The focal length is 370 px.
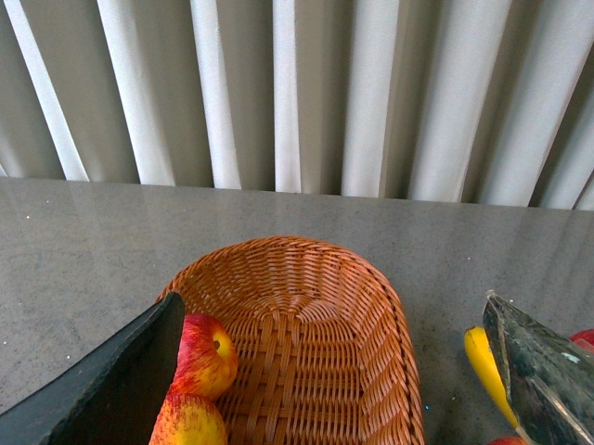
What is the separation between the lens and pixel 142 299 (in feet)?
1.487

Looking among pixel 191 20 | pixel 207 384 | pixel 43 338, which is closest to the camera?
pixel 207 384

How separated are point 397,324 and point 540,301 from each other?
0.815 feet

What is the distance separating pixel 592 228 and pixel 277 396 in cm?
58.9

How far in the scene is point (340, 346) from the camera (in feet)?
1.219

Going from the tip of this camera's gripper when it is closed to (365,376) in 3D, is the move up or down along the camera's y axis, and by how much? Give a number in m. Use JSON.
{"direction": "down", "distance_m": 0.113}

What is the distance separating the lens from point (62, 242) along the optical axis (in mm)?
562

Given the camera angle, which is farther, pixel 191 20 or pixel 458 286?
pixel 191 20

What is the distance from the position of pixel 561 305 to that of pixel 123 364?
521 mm

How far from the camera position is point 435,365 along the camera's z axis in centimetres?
37.1

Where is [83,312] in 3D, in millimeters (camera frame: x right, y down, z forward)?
(-253, 101, 435)

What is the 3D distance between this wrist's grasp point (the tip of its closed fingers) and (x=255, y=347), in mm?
286

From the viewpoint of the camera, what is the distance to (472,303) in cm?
44.8

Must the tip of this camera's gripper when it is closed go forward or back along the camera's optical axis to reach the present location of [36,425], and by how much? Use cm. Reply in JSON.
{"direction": "back", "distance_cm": 4.5}

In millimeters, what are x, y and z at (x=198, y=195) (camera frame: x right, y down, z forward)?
(-184, -61, 692)

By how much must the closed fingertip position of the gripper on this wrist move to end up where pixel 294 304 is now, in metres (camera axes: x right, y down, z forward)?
(-0.011, 0.066, 0.320)

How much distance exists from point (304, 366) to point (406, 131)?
45.5 centimetres

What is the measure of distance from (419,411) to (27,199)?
0.741 meters

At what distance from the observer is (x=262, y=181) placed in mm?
730

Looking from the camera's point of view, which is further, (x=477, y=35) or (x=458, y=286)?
(x=477, y=35)

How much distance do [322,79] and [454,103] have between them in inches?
8.27

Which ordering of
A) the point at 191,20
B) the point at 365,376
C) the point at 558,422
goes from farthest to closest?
the point at 191,20
the point at 365,376
the point at 558,422

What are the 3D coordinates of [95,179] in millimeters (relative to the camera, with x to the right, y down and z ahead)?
(-398, -96, 728)

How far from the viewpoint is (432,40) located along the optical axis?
0.561 meters

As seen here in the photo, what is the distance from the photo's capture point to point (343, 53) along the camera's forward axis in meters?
0.581

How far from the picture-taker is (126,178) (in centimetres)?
75.8

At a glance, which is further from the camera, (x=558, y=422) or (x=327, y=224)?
(x=327, y=224)
